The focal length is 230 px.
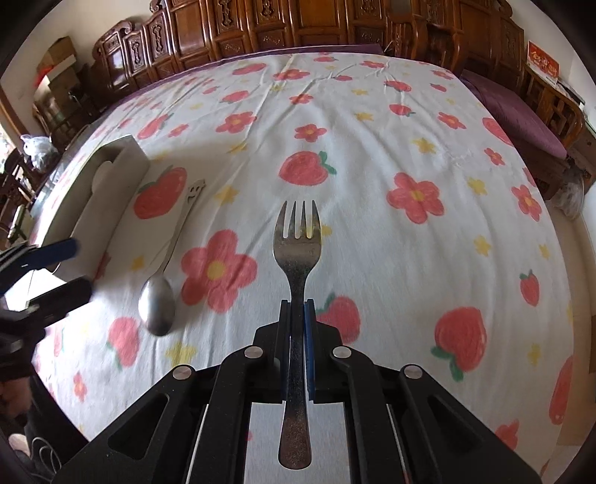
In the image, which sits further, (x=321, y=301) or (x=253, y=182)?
(x=253, y=182)

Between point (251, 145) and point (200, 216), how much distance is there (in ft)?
0.337

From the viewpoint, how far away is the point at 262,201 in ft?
0.647

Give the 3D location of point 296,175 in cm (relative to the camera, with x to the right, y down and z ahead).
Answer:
(0.0, -7.1, 20.7)

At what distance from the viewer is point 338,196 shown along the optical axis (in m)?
0.190

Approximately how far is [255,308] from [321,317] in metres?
0.046

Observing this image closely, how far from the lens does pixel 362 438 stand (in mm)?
41

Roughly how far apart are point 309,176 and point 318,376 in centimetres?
17.5

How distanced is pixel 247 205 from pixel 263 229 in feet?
0.101

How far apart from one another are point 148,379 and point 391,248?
222 millimetres

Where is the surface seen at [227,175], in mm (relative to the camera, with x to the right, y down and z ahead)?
(-72, -79, 220)

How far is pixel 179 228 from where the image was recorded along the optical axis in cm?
19.8

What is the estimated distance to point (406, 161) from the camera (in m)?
0.201

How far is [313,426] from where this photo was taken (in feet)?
0.378

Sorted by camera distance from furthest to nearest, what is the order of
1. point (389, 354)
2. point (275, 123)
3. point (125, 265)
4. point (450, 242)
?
point (275, 123) → point (125, 265) → point (450, 242) → point (389, 354)

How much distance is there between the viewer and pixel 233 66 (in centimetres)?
42.4

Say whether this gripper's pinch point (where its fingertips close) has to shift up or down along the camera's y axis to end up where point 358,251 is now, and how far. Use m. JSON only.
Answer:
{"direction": "up", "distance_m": 0.036}

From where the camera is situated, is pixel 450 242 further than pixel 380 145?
No

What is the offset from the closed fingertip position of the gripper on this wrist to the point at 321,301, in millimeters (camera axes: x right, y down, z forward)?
(16, -2, 23)

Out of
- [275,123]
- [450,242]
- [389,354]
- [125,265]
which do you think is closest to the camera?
[389,354]

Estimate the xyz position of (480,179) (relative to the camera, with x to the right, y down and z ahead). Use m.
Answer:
(0.201, -0.079, 0.182)

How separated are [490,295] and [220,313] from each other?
0.213 m

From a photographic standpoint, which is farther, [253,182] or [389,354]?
[253,182]

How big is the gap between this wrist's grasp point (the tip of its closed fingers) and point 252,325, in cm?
4.1

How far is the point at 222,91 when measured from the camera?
0.341 m

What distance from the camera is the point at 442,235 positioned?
16.1cm

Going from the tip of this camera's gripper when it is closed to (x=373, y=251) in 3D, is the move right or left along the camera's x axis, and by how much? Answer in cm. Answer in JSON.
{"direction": "right", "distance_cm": 5.5}
